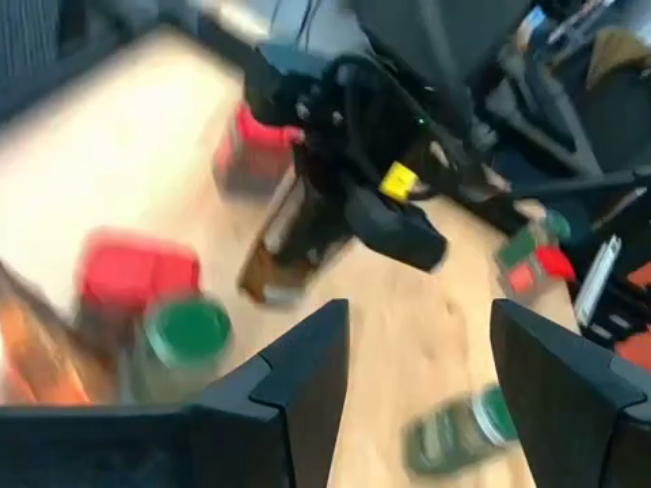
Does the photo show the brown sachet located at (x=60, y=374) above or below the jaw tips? below
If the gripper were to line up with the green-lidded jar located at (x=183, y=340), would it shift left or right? left
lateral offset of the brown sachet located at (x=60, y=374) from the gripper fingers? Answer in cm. left by 16.8 centimetres
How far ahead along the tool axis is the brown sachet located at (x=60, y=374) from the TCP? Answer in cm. about 8.4 centimetres
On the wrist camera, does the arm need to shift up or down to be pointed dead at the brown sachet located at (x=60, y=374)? down
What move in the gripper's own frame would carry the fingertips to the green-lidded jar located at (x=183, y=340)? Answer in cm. left by 11.0 centimetres, down by 6.5 centimetres, forward by 9.7 centimetres
